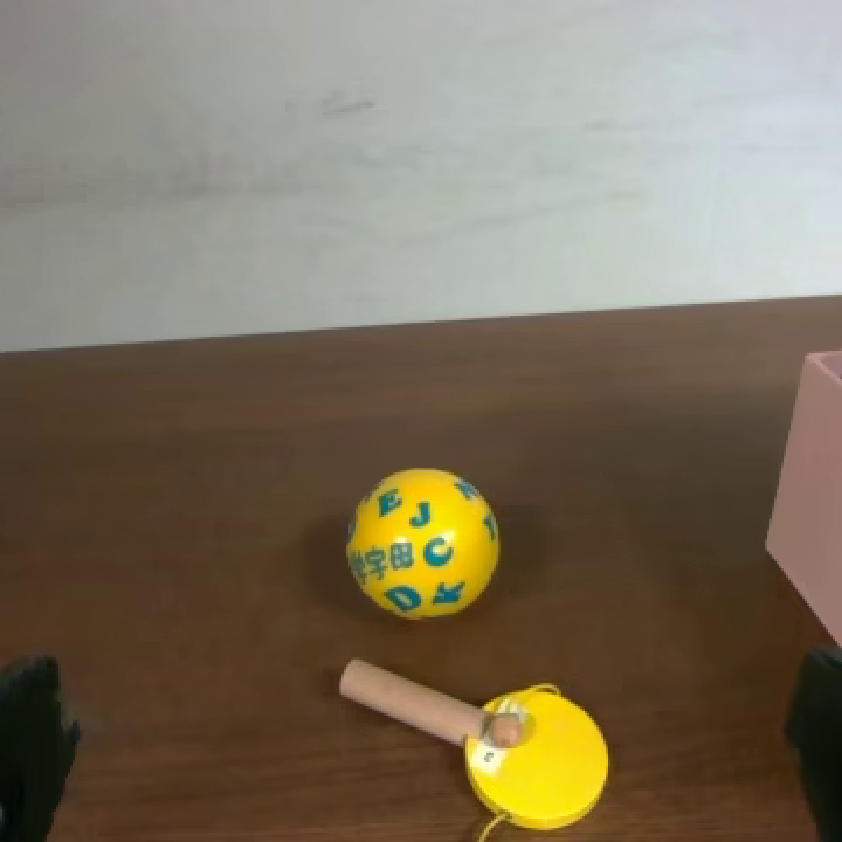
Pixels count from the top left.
Prompt: If the wooden handle and the disc were packed into a tray keeping their left-to-right order from the photo, which end would the wooden handle go in, left or right?
[a] right
[b] left
Response: b

Prompt: If a loop walks image rows from top to bottom, which of the yellow lettered ball or the disc does it hit last?
[a] the yellow lettered ball
[b] the disc
Response: b

Prompt: Using pixel coordinates with the origin at the top-left corner, does the disc have a smaller x value than the wooden handle?
[a] yes
[b] no
Response: b

